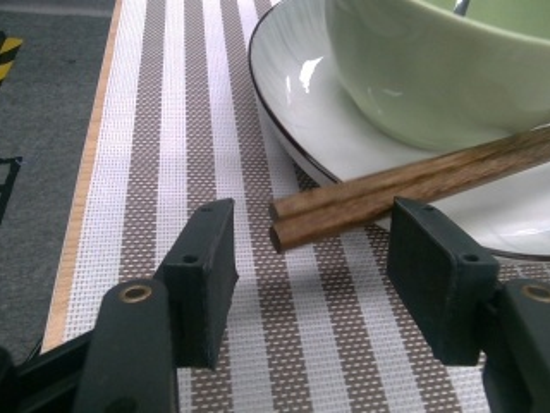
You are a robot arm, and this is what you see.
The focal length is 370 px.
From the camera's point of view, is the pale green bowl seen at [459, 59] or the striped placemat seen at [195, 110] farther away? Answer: the striped placemat
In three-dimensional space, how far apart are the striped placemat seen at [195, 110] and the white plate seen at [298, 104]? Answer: 4.9cm
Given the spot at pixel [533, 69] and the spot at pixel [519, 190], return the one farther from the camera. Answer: the spot at pixel [519, 190]
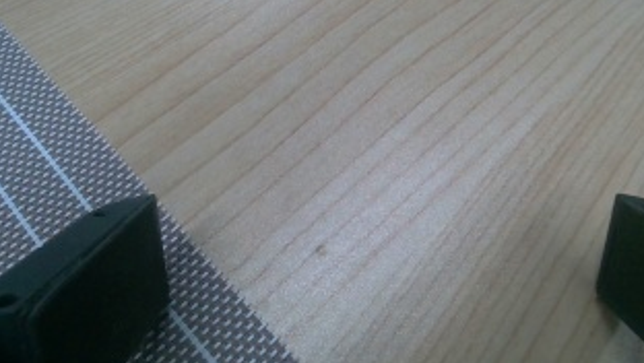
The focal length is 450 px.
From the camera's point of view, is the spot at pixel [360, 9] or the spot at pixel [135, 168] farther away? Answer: the spot at pixel [360, 9]
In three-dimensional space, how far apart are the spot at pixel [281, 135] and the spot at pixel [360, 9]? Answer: 4.9cm
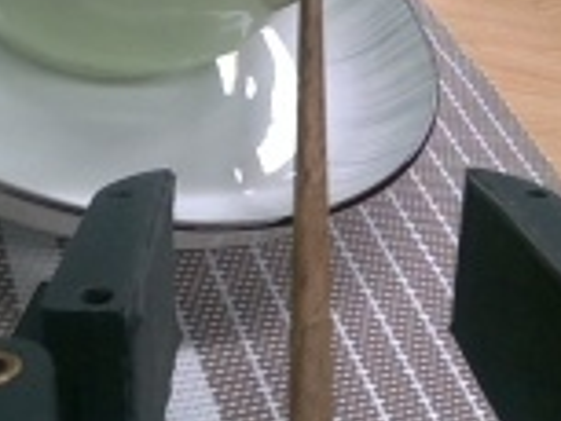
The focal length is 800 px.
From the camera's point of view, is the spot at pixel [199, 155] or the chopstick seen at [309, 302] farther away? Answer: the spot at pixel [199, 155]
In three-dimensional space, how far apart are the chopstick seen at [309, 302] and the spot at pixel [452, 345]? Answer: 7.5cm
